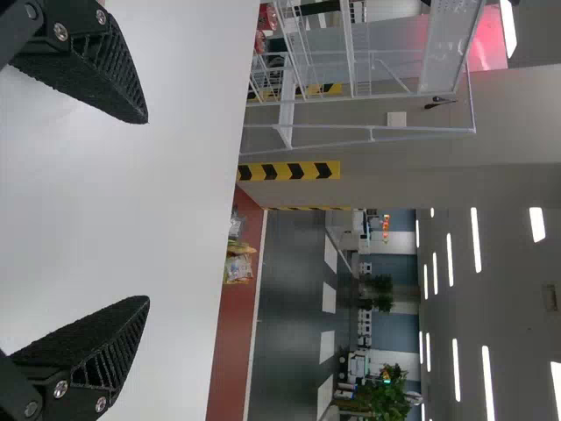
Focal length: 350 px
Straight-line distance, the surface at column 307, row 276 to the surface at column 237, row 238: 3.04 metres.
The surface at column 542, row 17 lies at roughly 4.01 metres from the camera.
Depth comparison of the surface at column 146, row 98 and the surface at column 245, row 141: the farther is the surface at column 245, row 141.
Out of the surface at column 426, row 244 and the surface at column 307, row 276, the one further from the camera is the surface at column 426, row 244.
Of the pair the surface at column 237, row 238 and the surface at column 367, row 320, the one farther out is the surface at column 367, row 320.
